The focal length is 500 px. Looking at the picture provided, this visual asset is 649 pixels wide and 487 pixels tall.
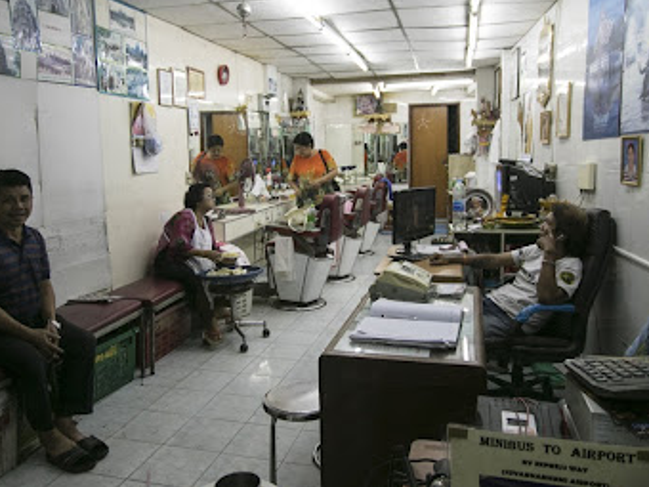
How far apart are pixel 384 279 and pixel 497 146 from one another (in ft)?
21.6

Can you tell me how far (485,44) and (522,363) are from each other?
5141mm

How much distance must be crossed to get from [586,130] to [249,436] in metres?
3.34

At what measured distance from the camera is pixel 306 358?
421cm

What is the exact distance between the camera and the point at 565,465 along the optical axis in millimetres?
673

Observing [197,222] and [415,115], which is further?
[415,115]

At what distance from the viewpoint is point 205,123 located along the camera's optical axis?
19.5 ft

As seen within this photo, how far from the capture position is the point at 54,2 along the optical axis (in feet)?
12.2

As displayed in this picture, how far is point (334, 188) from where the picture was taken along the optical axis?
7944 mm

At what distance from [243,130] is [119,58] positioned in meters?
2.62

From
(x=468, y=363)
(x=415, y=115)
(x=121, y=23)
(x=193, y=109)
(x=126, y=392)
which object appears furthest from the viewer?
(x=415, y=115)

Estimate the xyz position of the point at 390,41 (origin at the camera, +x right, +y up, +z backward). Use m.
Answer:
(0.87, 2.68, -6.44)

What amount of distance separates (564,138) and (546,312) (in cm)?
235

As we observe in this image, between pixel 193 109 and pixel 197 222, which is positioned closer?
pixel 197 222

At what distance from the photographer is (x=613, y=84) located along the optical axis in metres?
3.28

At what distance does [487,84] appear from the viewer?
870cm

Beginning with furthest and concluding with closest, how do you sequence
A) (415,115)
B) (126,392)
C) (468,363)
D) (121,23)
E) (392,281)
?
1. (415,115)
2. (121,23)
3. (126,392)
4. (392,281)
5. (468,363)

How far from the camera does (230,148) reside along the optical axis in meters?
6.53

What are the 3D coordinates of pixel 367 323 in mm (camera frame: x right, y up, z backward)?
(172, -311, -2045)

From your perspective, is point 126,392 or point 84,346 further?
point 126,392

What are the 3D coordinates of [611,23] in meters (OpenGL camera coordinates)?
(1.96, 1.50, -3.32)

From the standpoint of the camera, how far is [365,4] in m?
4.78

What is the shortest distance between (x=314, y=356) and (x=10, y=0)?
11.2ft
